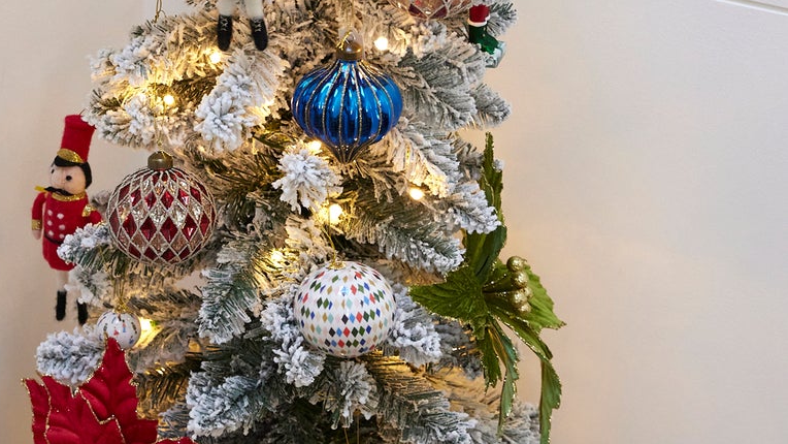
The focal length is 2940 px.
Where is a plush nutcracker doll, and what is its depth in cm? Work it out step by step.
Position in the image: (65, 207)
Edge pixels: (60, 323), (71, 115)
Apparent size = √((71 − 60)² + (323 − 115)²) = 208 px
True size ≈ 17.6 cm
Depth = focal length × true size ÷ apparent size = 2940 × 17.6 ÷ 208 = 248.8 cm
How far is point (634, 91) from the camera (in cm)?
276.5
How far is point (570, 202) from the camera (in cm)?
284.2
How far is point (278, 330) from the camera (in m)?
2.301
